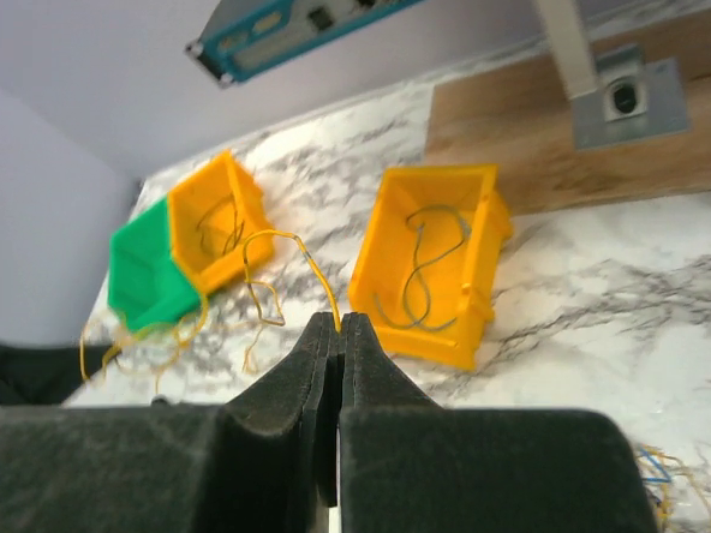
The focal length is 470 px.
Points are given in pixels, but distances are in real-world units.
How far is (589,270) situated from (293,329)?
1.082 ft

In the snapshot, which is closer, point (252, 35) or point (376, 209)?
point (252, 35)

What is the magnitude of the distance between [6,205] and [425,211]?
27.83 inches

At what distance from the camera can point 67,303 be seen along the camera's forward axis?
0.841 metres

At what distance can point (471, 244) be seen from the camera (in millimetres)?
404

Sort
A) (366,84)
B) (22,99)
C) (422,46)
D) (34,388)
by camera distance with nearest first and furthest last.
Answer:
(34,388) → (422,46) → (366,84) → (22,99)

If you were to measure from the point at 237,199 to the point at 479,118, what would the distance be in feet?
1.060

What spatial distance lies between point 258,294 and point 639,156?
1.522 ft

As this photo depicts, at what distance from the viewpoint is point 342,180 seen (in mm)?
653

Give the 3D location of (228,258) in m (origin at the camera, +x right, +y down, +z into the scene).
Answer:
(-0.167, -0.010, 0.625)

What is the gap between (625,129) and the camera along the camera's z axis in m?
0.459

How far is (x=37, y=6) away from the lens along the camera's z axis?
0.666 metres

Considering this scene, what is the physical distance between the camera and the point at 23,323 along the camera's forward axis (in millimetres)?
774

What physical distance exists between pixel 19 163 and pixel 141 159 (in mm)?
204

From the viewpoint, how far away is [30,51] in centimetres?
73.7

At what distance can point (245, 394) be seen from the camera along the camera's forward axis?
0.280ft

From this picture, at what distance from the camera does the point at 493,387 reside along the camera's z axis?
1.387 feet

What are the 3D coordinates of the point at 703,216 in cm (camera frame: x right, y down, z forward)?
(30.2, -4.3, 40.0)

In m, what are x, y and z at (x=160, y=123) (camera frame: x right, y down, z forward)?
(-0.352, -0.259, 0.848)

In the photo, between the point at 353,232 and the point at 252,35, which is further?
the point at 353,232

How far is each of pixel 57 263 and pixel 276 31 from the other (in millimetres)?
716

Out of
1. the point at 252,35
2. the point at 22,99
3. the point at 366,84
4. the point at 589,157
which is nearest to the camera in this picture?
the point at 252,35
